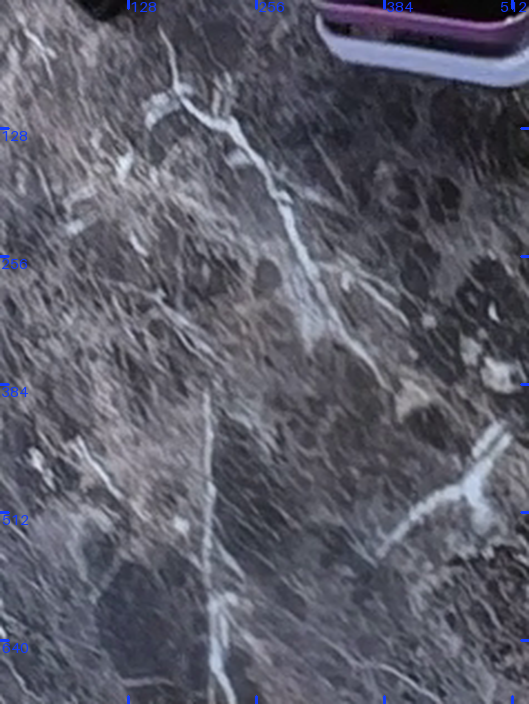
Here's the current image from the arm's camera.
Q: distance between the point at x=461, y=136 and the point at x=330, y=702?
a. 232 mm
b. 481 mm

a. 232 mm

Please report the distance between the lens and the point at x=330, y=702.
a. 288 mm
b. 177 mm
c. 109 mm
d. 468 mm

a. 288 mm

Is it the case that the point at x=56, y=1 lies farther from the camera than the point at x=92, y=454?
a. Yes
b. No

a. Yes

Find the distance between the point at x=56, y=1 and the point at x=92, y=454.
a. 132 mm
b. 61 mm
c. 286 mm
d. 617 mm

c. 286 mm

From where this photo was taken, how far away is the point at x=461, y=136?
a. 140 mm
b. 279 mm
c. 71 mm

b. 279 mm

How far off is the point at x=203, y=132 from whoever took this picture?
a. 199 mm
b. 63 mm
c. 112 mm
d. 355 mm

d. 355 mm

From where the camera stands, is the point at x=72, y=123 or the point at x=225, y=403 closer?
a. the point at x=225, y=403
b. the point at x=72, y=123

a. the point at x=225, y=403

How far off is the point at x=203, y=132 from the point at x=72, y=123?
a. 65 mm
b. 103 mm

b. 103 mm

